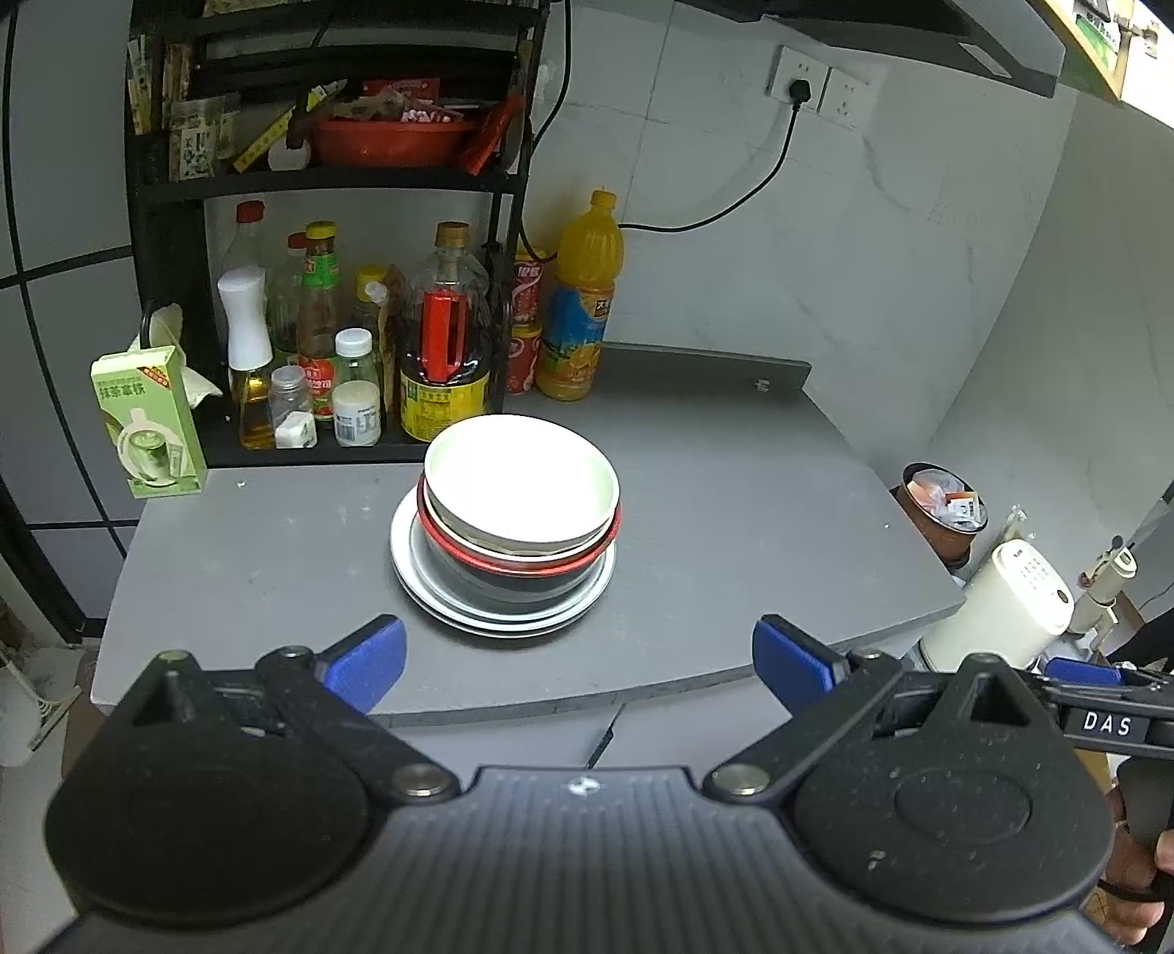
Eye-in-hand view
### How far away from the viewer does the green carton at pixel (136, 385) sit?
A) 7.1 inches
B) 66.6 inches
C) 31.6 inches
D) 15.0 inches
D

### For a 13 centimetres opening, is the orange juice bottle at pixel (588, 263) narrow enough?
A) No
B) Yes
B

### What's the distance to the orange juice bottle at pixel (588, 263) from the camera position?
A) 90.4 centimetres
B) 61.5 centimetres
B

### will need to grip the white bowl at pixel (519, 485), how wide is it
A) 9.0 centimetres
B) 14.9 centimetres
B

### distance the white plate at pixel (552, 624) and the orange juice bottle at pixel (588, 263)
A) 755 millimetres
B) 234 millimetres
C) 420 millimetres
C

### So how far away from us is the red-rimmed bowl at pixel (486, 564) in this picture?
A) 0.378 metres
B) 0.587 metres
A

